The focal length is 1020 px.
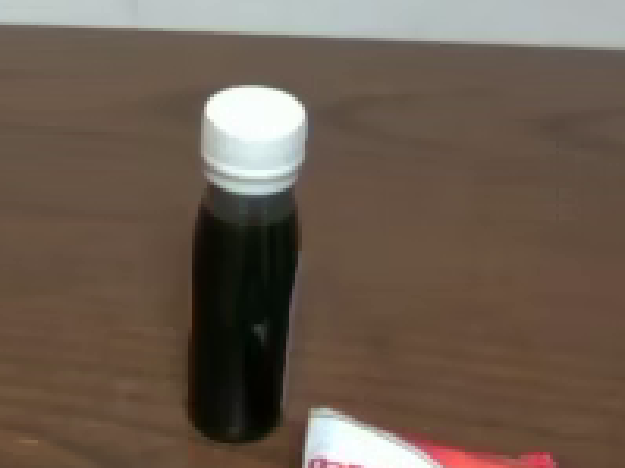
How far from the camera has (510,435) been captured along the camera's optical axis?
35.5 centimetres

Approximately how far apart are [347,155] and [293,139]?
21.3cm

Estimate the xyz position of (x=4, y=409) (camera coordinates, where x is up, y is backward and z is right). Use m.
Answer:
(-0.060, -0.337, -0.105)

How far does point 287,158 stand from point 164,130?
22.9 centimetres

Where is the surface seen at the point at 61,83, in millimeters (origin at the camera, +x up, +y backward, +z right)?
(82, -539, -138)

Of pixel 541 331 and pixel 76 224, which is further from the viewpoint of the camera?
pixel 76 224

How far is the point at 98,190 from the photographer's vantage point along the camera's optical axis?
456 mm

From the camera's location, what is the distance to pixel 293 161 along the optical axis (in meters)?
0.29

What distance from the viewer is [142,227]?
1.427ft

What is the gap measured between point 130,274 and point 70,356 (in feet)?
0.18

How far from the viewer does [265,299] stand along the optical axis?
309mm

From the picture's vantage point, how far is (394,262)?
0.43 metres

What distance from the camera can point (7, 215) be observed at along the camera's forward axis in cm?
43.2

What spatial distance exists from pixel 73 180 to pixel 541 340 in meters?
0.21

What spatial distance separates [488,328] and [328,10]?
0.27 m

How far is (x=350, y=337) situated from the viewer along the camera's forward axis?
0.39 metres

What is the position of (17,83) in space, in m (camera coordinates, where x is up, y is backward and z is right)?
(0.082, -0.536, -0.162)

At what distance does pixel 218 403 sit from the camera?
329mm

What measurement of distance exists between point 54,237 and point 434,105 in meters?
0.23
